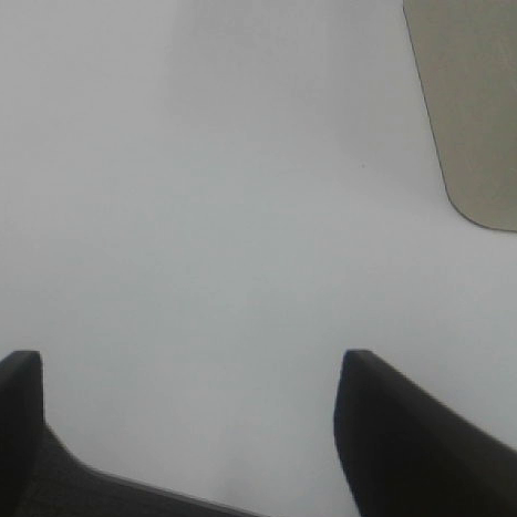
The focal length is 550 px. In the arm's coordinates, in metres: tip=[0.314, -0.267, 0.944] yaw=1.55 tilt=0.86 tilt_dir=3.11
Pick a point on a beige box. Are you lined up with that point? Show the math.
Beige box: pixel (489, 100)
Where the gripper would land if it went straight down: (174, 487)
Error right in the image ≈ 0.216 m
Error up in the image ≈ 0.245 m
Image right, in the arm's axes = (cos(yaw), sin(yaw)) = (cos(1.55), sin(1.55)) = (0.021, 1.000)
Image up, in the arm's axes = (-sin(yaw), cos(yaw)) = (-1.000, 0.021)
Move = error right × image right + error up × image up = 0.216 × (0.021, 1.000) + 0.245 × (-1.000, 0.021) = (-0.240, 0.221) m
Target = tip + move = (0.314, -0.267) + (-0.240, 0.221) = (0.074, -0.046) m
Distance to move = √((-0.240)² + 0.221²) = 0.326 m
Lined up (within 0.02 m)? 0.326 ≥ 0.02, so no
